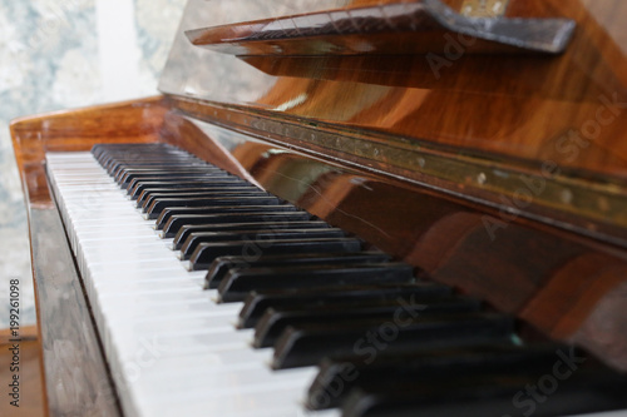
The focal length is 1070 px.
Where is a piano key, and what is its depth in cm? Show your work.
Position in the image: (421, 368)
Endpoints: (309, 388), (567, 351)
Span in pixels = √((567 − 309)² + (388 − 351)²) = 261 px
Physical span ≈ 8.5 cm
Depth = focal length × physical span ÷ span in pixels = 1070 × 8.5 ÷ 261 = 34.8 cm
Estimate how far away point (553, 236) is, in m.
0.38
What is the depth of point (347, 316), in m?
0.38
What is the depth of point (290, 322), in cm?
37.7
